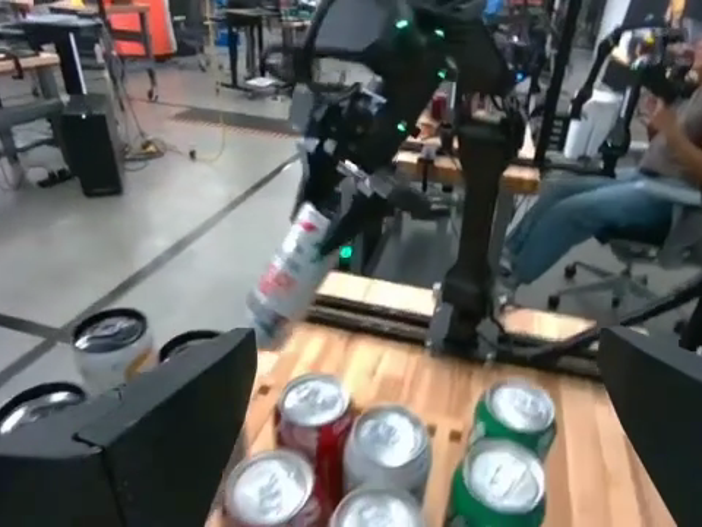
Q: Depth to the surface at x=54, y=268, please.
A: Maybe 108.8 in.
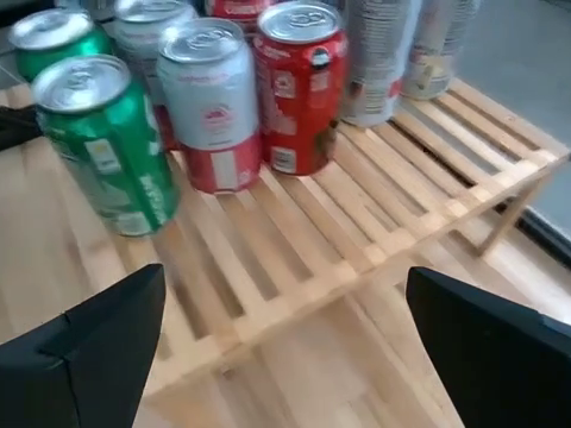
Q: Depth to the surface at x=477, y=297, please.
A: Maybe 3.4 in.
